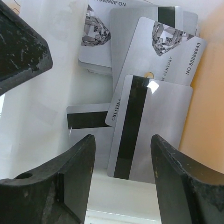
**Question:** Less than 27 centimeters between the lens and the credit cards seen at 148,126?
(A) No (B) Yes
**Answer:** (B)

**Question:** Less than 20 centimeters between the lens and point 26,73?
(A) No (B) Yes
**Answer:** (B)

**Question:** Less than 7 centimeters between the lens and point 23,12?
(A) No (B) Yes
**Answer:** (A)

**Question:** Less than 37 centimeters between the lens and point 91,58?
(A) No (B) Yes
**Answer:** (B)

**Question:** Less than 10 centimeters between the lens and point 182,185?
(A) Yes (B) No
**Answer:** (A)

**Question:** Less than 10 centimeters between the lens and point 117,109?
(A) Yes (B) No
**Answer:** (B)

